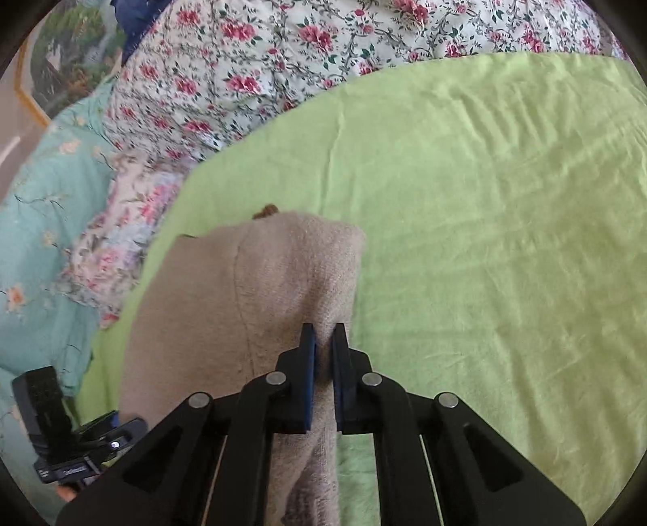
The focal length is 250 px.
### Say the depth of the spot at pixel (319,123).
282mm

### Say the depth of the spot at pixel (180,95).
321mm

### Say the depth of the spot at pixel (224,140).
438mm

### Say the depth of the spot at pixel (502,102).
156mm

### Say the depth of the spot at pixel (402,329).
139mm

### Say the depth of the spot at pixel (284,239).
151mm

### The spot at pixel (352,466) — depth?
107mm

